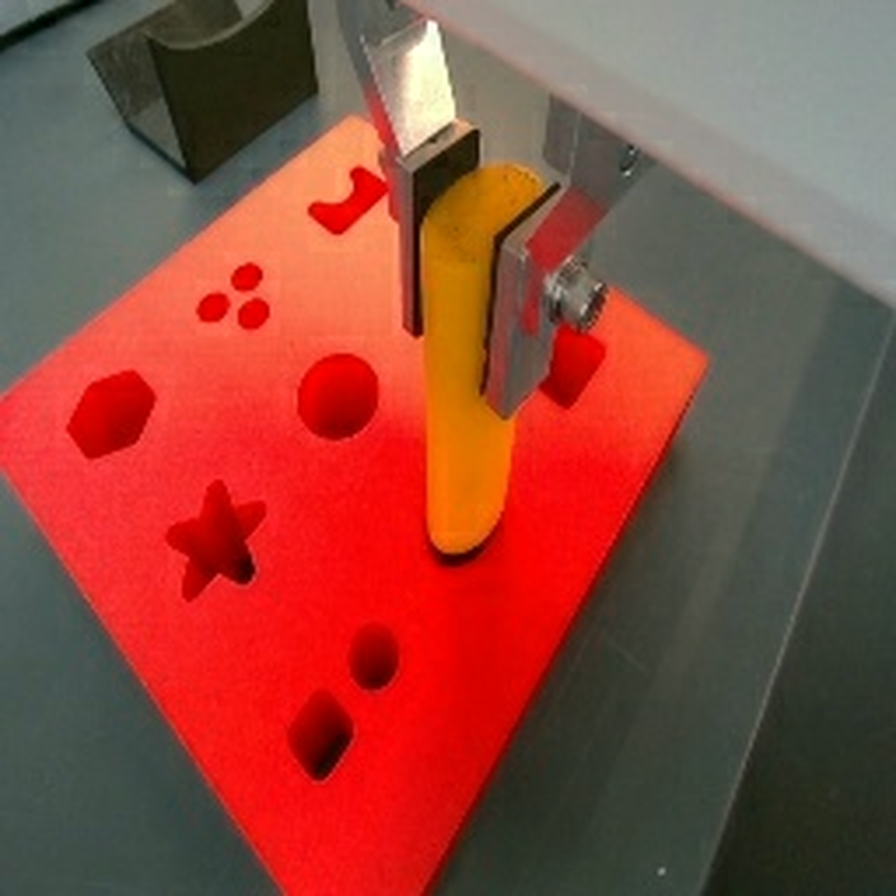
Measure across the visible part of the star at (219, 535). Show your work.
Actual size ≈ 3.1 cm
Edges: (176, 549), (256, 524)
Apparent size = √((256 − 176)² + (549 − 524)²) = 84 px
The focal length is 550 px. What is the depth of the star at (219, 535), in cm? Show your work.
Distance = focal length × actual size / apparent size = 550 × 3.1 / 84 = 20.3 cm
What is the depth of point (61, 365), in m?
0.241
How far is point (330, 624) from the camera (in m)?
0.191
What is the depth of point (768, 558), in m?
0.259
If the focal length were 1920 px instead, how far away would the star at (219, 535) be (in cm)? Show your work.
Distance = focal length × actual size / apparent size = 1920 × 3.1 / 84 = 70.9 cm
